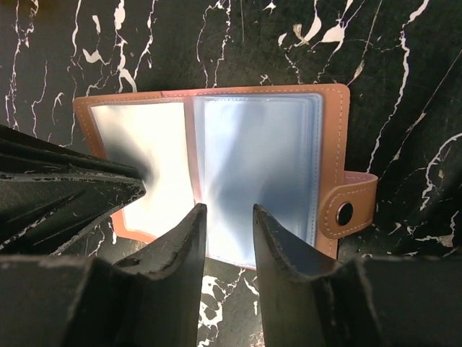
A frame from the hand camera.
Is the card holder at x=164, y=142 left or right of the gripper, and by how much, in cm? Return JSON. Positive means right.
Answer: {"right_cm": -3.9}
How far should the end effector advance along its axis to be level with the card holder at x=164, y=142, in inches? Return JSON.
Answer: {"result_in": 1.7}
